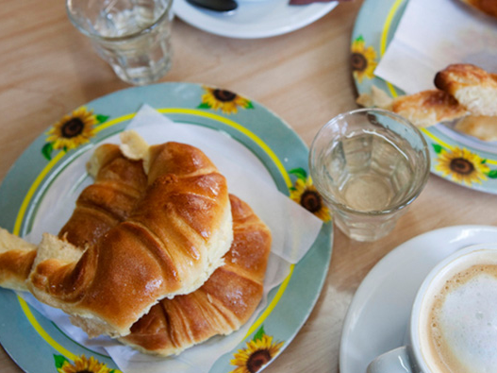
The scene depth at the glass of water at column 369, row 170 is 51.5 cm.
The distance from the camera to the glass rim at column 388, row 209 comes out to 45.0 cm.
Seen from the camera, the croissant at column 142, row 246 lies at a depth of 42.9 cm.
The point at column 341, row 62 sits 55.8 cm from the camera.
